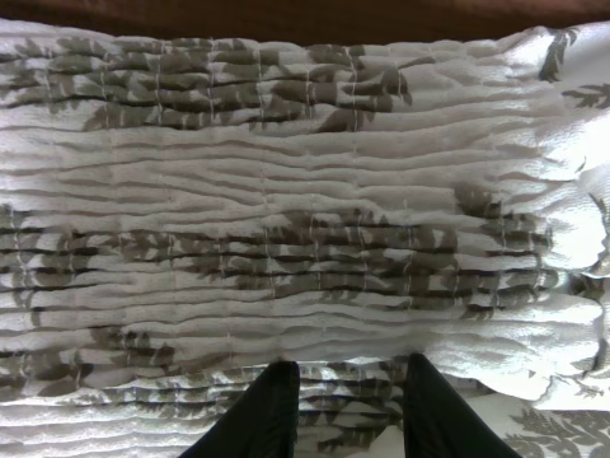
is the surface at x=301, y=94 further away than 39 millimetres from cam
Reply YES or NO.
YES
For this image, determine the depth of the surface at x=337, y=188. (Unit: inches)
3.1
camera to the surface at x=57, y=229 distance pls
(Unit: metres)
0.079
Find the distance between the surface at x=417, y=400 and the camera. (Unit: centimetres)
7.5
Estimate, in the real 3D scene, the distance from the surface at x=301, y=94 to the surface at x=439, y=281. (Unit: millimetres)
44
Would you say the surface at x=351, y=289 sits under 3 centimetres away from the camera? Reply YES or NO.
NO
